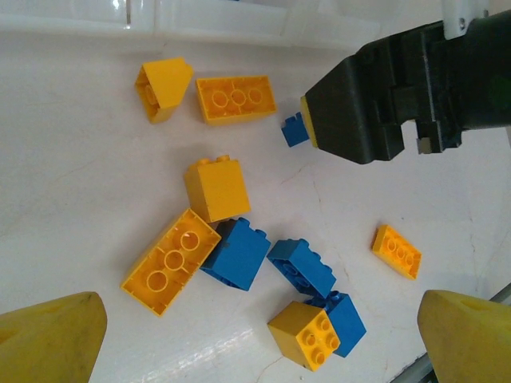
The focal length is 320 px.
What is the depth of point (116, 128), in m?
0.21
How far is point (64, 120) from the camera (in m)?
0.20
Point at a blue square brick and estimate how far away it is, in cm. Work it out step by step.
Position in the image: (235, 261)
Opposite edges: (219, 243), (260, 264)
Apparent size = sqrt((260 - 219)^2 + (264 - 243)^2) = 46 px
True size ≈ 3.3 cm
Depth = focal length * true size / apparent size = 320 * 3.3 / 46 = 23.0 cm
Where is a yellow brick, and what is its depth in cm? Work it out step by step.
Position in the image: (304, 334)
Opposite edges: (283, 309), (326, 358)
Apparent size = sqrt((326 - 283)^2 + (358 - 309)^2) = 65 px
True size ≈ 4.9 cm
Depth = focal length * true size / apparent size = 320 * 4.9 / 65 = 24.1 cm
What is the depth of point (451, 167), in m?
0.42
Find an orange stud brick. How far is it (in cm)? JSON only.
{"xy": [396, 251], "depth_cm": 32.4}
